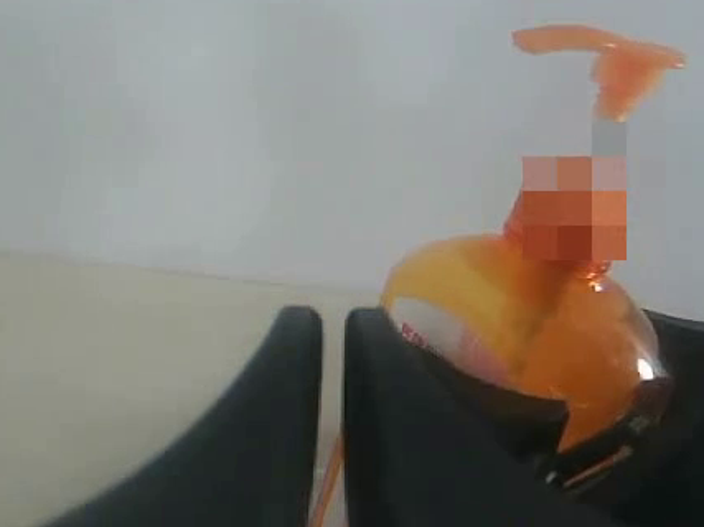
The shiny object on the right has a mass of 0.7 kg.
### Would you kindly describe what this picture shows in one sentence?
A shiny, see-through orange bottle-like object with an orange pump-shaped top, partly pixelated, sits on the right among dark parts, with two dark gripper fingers in front of a beige surface and a pale grey background.

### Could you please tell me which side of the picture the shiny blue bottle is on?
The shiny bottle-like object is orange rather than blue, and it is on the right side.

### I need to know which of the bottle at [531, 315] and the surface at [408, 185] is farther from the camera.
surface at [408, 185]

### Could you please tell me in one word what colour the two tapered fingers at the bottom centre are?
Black

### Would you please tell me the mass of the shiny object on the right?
Its mass is 0.7 kg.

